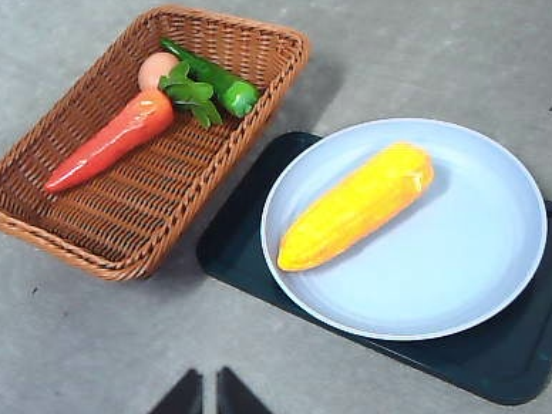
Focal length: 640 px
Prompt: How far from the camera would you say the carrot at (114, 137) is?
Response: ~22.4 inches.

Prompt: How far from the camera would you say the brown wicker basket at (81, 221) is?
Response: ~22.2 inches.

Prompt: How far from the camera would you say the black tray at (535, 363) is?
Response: ~15.9 inches.

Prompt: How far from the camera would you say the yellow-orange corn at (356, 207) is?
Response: ~18.1 inches.

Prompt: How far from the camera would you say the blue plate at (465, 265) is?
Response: ~17.9 inches.

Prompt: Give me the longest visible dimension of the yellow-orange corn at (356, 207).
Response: ~5.4 inches.

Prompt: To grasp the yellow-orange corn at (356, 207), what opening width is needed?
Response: ~1.7 inches.

